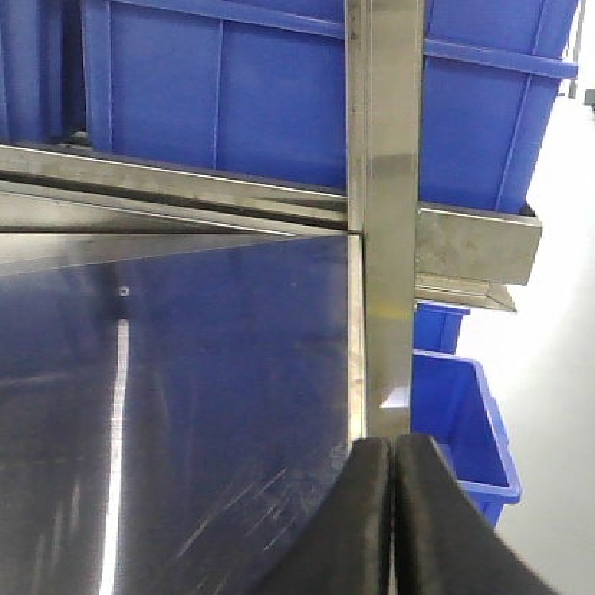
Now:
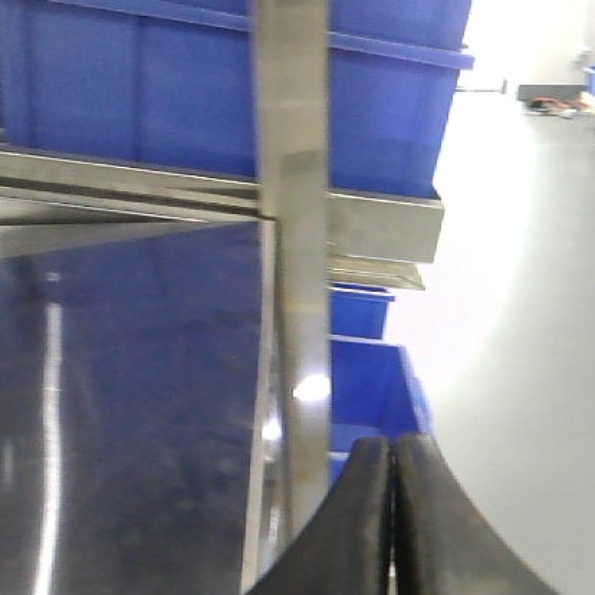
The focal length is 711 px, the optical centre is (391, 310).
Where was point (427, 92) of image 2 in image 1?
[525, 103]
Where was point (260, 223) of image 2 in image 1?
[347, 238]
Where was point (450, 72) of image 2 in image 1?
[550, 82]
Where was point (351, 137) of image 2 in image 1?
[440, 147]
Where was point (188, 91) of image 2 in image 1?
[275, 98]
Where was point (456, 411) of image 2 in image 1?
[527, 431]
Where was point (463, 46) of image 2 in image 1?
[564, 54]
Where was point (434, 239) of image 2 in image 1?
[530, 259]
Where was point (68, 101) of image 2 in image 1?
[153, 107]
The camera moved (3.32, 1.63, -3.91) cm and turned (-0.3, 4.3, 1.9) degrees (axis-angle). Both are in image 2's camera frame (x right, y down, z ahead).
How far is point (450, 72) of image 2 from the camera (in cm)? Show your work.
Match in image 1: (550, 82)
Lens distortion: small
Without the rotation = (550, 82) rotated by (0.3, -4.3, -1.9) degrees = (487, 77)
Disparity in x = 487 - 450 = 37 px
Pixels from centre = 487 - 391 = 96 px
Depth = (focal length * move right - pixels from centre * move ahead) / disparity = (711 * 3.32 - 96 * (-3.91)) / 37 = (2360.52 - (-375.36)) / 37 = 2735.88 / 37 = 73.9 cm
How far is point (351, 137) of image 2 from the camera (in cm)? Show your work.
Match in image 1: (440, 147)
Lens distortion: small
Without the rotation = (440, 147) rotated by (0.3, -4.3, -1.9) degrees = (381, 143)
Disparity in x = 381 - 351 = 30 px
Pixels from centre = 381 - 391 = -10 px
Depth = (focal length * move right - pixels from centre * move ahead) / disparity = (711 * 3.32 - (-10) * (-3.91)) / 30 = (2360.52 - 39.1) / 30 = 2321.42 / 30 = 77.4 cm
